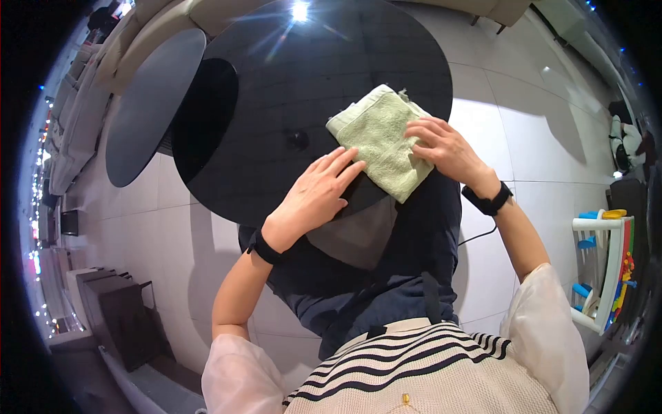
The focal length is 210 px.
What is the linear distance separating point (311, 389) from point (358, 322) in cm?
19.2

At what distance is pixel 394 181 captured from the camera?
36.1cm

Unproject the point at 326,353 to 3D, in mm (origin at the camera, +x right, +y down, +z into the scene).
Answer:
(-38, 317, 403)

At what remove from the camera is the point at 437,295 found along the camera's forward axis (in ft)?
1.252

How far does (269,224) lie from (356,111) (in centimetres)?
26.1

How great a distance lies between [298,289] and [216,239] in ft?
1.677

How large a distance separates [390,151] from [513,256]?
0.304 metres

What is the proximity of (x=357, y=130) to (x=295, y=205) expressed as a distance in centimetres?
18.9

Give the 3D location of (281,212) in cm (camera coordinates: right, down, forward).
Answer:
(-8.3, -0.1, 27.8)

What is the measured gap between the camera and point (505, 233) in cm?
28.7

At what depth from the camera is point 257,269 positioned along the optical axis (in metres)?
0.269

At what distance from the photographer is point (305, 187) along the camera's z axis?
29.2 cm

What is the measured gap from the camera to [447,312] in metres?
0.371

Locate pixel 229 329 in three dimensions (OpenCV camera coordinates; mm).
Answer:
(-182, 187, 266)

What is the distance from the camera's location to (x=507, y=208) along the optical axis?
0.267 meters

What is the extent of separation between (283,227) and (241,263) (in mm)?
87

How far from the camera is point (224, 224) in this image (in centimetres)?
79.0

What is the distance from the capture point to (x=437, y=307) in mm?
369
